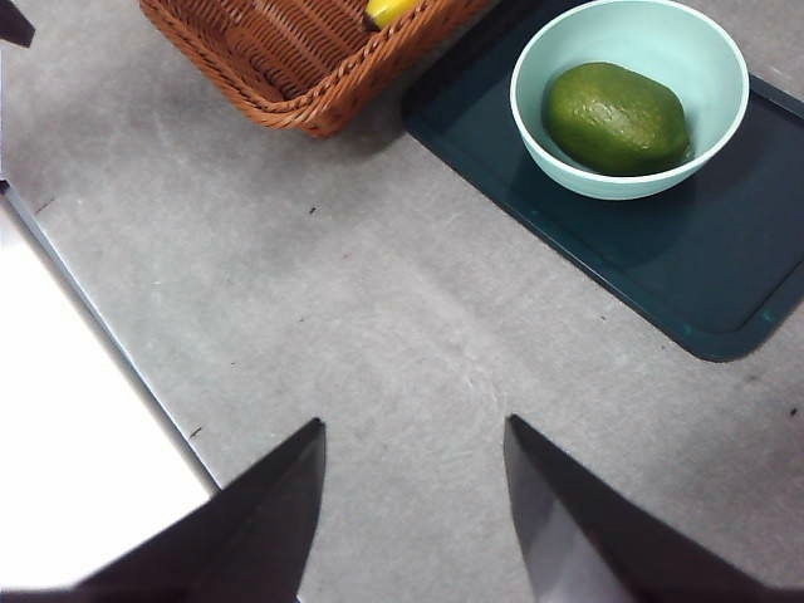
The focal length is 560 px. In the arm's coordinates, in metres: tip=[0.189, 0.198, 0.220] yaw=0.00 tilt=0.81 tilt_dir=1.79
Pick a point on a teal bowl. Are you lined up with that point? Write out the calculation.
Teal bowl: pixel (715, 74)
Where the gripper would land if lowered vertically: (493, 501)
Gap right in the picture ~ 0.135 m
Gap up in the picture ~ 0.216 m
Picture right, in the arm's axes = (cos(yaw), sin(yaw)) = (cos(0.00), sin(0.00)) = (1.000, 0.000)
Picture up, in the arm's axes = (-sin(yaw), cos(yaw)) = (0.000, 1.000)
Move = gap right * picture right + gap up * picture up = 0.135 * (1.000, 0.000) + 0.216 * (0.000, 1.000) = (0.135, 0.216) m
New position = tip + move = (0.189, 0.198) + (0.135, 0.216) = (0.324, 0.414) m
Distance to move = sqrt(0.135**2 + 0.216**2) = 0.255 m
Lined up (within 0.02 m)? 0.255 >= 0.02, so no
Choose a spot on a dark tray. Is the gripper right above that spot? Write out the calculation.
Dark tray: pixel (705, 283)
Where the gripper would land if lowered vertically: (493, 501)
Gap right in the picture ~ 0.122 m
Gap up in the picture ~ 0.114 m
Picture right, in the arm's axes = (cos(yaw), sin(yaw)) = (cos(0.00), sin(0.00)) = (1.000, 0.000)
Picture up, in the arm's axes = (-sin(yaw), cos(yaw)) = (0.000, 1.000)
Move = gap right * picture right + gap up * picture up = 0.122 * (1.000, 0.000) + 0.114 * (0.000, 1.000) = (0.122, 0.114) m
New position = tip + move = (0.189, 0.198) + (0.122, 0.114) = (0.311, 0.312) m
Distance to move = sqrt(0.122**2 + 0.114**2) = 0.167 m
Lined up (within 0.02 m)? 0.167 >= 0.02, so no
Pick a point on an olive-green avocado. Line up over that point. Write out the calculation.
Olive-green avocado: pixel (614, 117)
Where the gripper would land if lowered vertically: (493, 501)
Gap right in the picture ~ 0.079 m
Gap up in the picture ~ 0.191 m
Picture right, in the arm's axes = (cos(yaw), sin(yaw)) = (cos(0.00), sin(0.00)) = (1.000, 0.000)
Picture up, in the arm's axes = (-sin(yaw), cos(yaw)) = (0.000, 1.000)
Move = gap right * picture right + gap up * picture up = 0.079 * (1.000, 0.000) + 0.191 * (0.000, 1.000) = (0.079, 0.191) m
New position = tip + move = (0.189, 0.198) + (0.079, 0.191) = (0.268, 0.389) m
Distance to move = sqrt(0.079**2 + 0.191**2) = 0.207 m
Lined up before the move (within 0.02 m)? 0.207 >= 0.02, so no
